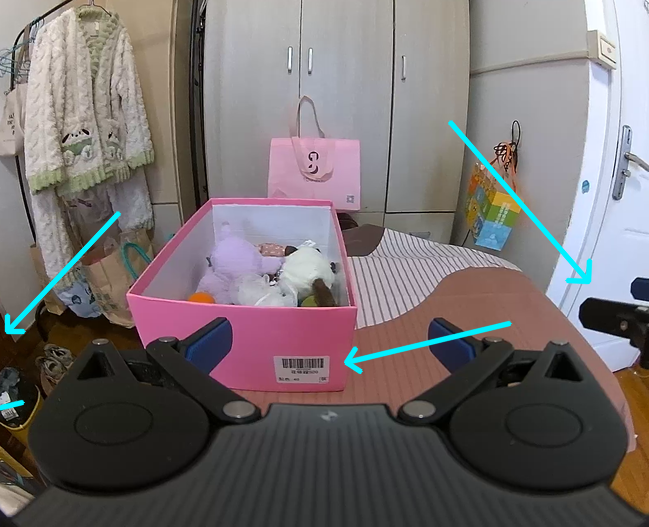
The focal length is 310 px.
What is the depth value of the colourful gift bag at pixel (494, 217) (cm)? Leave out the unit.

83.5

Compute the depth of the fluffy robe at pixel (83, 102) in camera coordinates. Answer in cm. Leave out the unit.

63.7

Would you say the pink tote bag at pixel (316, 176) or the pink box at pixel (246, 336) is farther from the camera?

pink tote bag

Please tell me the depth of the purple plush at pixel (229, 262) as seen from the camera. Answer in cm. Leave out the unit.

37.9

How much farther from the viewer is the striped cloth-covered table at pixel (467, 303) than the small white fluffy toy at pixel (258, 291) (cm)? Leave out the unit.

9.3

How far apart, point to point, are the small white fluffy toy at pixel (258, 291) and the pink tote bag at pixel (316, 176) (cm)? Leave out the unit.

74.4

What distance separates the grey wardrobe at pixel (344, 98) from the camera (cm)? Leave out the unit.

100.3

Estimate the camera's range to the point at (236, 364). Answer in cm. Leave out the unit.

26.5

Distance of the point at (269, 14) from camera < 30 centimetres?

No.

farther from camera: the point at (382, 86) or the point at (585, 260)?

point at (382, 86)

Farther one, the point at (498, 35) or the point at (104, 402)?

point at (498, 35)

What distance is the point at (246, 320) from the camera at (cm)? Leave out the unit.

23.8

